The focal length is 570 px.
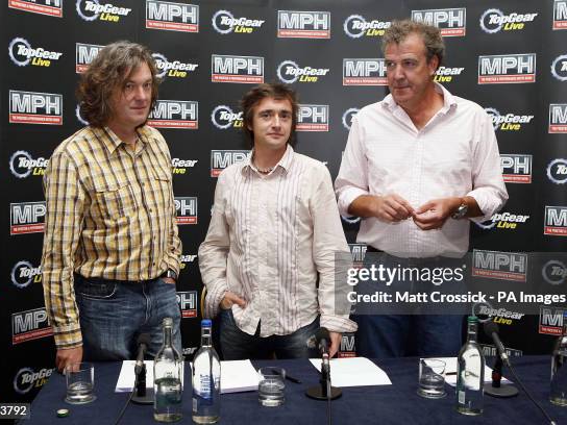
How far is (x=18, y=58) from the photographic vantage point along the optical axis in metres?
3.23

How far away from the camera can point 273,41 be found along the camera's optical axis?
386 cm

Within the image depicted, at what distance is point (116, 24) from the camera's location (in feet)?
11.8

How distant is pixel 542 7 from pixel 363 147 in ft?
6.36

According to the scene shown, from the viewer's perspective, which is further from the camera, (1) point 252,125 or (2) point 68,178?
(1) point 252,125

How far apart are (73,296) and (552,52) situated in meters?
3.28

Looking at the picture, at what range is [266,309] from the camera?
93.7 inches

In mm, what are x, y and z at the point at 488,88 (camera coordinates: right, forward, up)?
(1372, 3822, 835)

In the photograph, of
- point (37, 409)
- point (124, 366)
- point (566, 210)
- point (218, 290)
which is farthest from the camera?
point (566, 210)

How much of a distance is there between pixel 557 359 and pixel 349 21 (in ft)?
9.17

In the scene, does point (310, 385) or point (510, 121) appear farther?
point (510, 121)

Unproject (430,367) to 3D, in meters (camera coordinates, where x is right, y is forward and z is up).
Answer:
(0.47, 1.83, -0.50)

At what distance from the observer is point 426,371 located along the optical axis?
1821 mm

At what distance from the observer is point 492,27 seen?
379 cm

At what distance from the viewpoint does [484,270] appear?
12.8 ft

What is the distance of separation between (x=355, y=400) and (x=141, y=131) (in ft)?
4.60

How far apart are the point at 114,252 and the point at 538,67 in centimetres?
300

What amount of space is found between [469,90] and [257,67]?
4.74 feet

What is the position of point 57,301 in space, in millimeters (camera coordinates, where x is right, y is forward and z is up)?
(-801, 2009, -316)

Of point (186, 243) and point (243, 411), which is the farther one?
point (186, 243)

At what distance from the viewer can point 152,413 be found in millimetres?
1616

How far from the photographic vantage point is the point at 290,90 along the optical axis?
2.52 meters

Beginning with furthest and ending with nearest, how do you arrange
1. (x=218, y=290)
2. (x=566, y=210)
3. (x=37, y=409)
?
(x=566, y=210)
(x=218, y=290)
(x=37, y=409)
